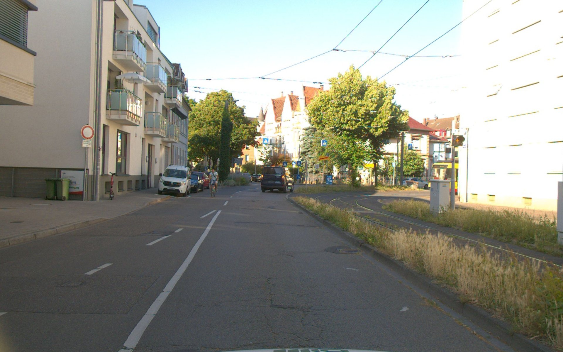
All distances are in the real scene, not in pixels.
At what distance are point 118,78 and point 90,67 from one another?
11.3ft

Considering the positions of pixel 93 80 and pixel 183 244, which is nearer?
pixel 183 244

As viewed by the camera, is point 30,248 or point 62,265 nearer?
point 62,265

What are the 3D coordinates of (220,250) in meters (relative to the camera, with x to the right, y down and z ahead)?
(-1.34, 1.50, 9.70)

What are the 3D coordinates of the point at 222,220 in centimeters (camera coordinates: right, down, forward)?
(-205, 145, 1529)

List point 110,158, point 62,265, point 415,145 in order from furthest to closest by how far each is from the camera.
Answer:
point 415,145, point 110,158, point 62,265

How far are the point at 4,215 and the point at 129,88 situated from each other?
14.6 m

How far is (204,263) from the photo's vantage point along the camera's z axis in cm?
827

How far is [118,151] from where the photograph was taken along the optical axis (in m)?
26.3

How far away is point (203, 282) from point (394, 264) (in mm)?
3346

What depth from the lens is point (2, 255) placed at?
8.91 m

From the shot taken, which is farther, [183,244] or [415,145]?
[415,145]

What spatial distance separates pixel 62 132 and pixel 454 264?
64.1 feet

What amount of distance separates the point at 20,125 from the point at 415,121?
6398 cm

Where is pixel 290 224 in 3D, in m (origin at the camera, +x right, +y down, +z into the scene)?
(0.13, 1.56, 15.12)

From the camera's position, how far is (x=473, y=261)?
6.11 metres

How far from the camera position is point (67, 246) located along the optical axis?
10.1 meters

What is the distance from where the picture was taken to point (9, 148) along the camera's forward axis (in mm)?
22300

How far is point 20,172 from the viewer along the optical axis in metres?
22.2

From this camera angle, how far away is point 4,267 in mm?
7904

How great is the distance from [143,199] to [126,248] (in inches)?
585

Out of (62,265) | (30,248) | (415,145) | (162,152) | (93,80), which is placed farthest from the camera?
(415,145)

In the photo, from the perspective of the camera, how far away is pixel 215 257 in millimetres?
8793
